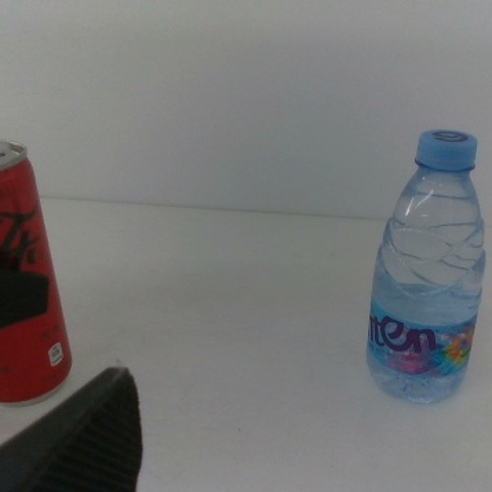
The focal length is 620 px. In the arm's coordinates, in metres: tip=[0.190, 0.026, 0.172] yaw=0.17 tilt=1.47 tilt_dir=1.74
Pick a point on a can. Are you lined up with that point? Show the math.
Can: pixel (18, 356)
Spot straight below the gripper: below the image
Error right in the image: about -0.159 m
Error up in the image: about 0.200 m
Image right, in the arm's axes = (cos(yaw), sin(yaw)) = (cos(0.17), sin(0.17)) = (0.986, 0.169)
Image up, in the arm's axes = (-sin(yaw), cos(yaw)) = (-0.169, 0.986)
Move = error right * image right + error up * image up = -0.159 * (0.986, 0.169) + 0.200 * (-0.169, 0.986) = (-0.191, 0.170) m
Target = tip + move = (0.190, 0.026) + (-0.191, 0.170) = (-0.001, 0.196) m
Distance to move = sqrt((-0.191)^2 + 0.170^2) = 0.256 m
Lined up (within 0.02 m)? 0.256 >= 0.02, so no
